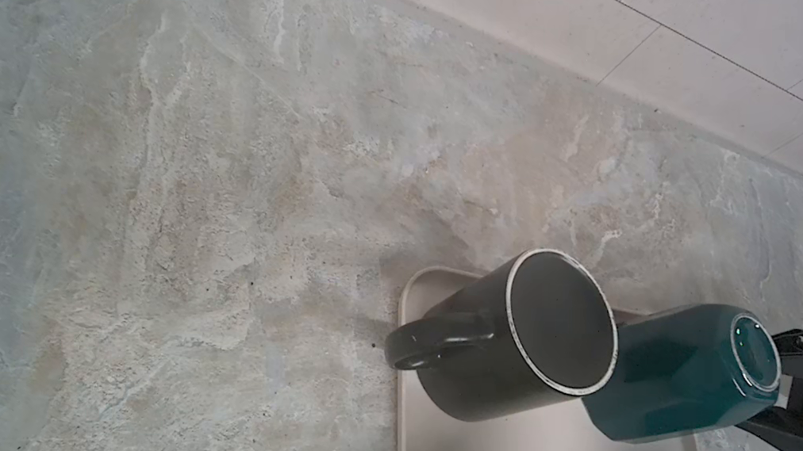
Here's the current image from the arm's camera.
Rotate the picture 270 degrees clockwise. Does the black mug seen at (514, 346) end up below or above the dark teal mug seen at (699, 362)? Answer in JSON.
Answer:
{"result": "below"}
Drawing a vertical divider line midway between the black mug seen at (514, 346) and the dark teal mug seen at (699, 362), which side of it is the dark teal mug seen at (699, 362) on, right or left? Answer in JSON.
Answer:
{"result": "right"}
